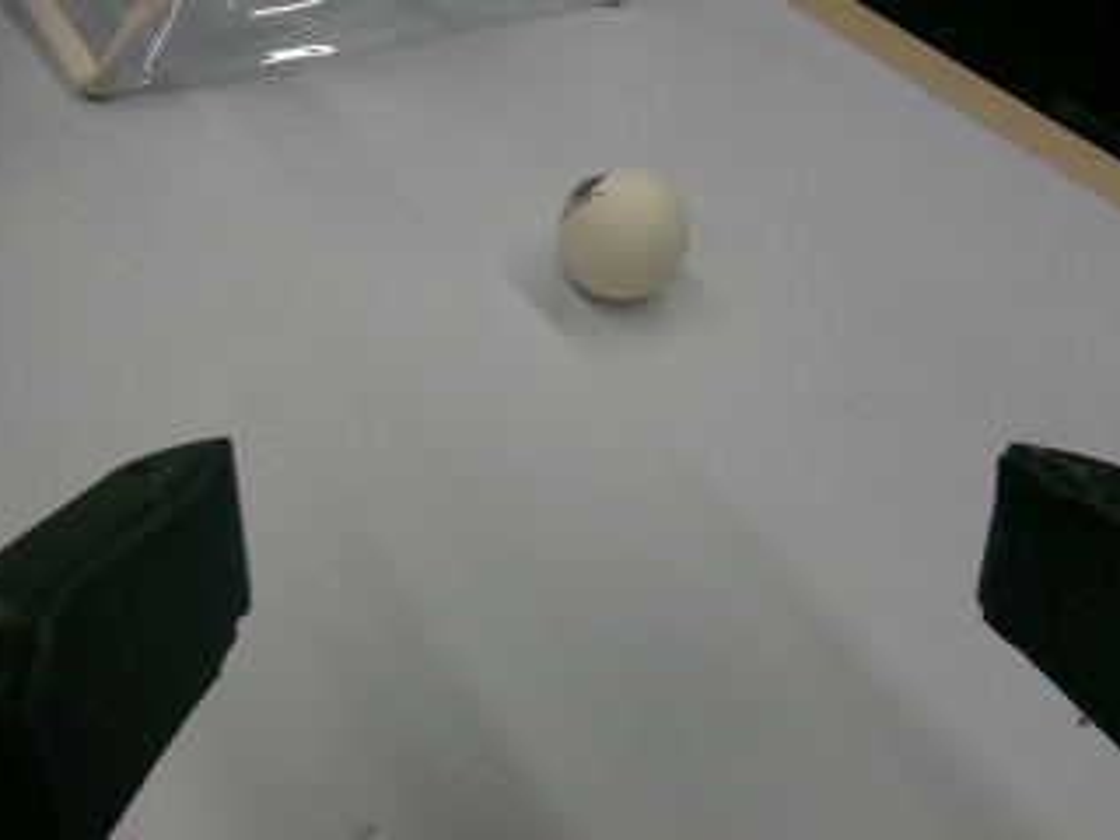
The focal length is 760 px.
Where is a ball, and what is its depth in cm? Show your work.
Location: (621, 229)
Edge pixels: (624, 169), (624, 302)
Span in the image = 302 - 169 = 133 px
Real span ≈ 3.8 cm
Distance = focal length × real span / span in the image = 760 × 3.8 / 133 = 21.7 cm
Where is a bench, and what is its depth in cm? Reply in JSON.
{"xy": [386, 526], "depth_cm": 18.2}
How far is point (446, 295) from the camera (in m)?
0.23
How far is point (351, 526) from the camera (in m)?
0.18
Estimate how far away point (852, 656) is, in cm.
17.9
